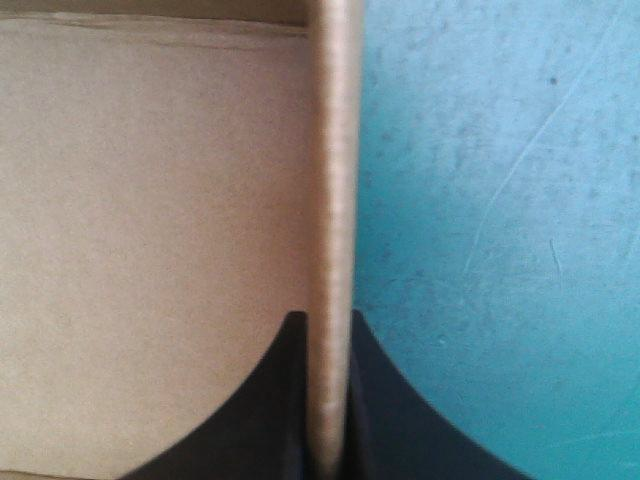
Which one's further back, the point at <209, 454> or the point at <431, 356>?
Answer: In this photo, of the point at <209, 454> and the point at <431, 356>, the more distant one is the point at <431, 356>.
Depth to the box at <151, 250>, please. (Unit: inches)
Answer: The camera is separated from the box at <151, 250> by 6.5in.
What distance separates the point at <450, 48> from the box at <151, 250> in inches?
Answer: The actual distance between the point at <450, 48> and the box at <151, 250> is close to 4.5in.
Is the point at <516, 396> farther from the camera than the point at <230, 117>, or is it the other way around?
Answer: Ranking the point at <516, 396> and the point at <230, 117> by depth, the farther comes out as the point at <516, 396>.
What depth would a depth sensor at the camera report for the point at <450, 48> in inches?
Answer: The scene depth at the point at <450, 48> is 5.9in.
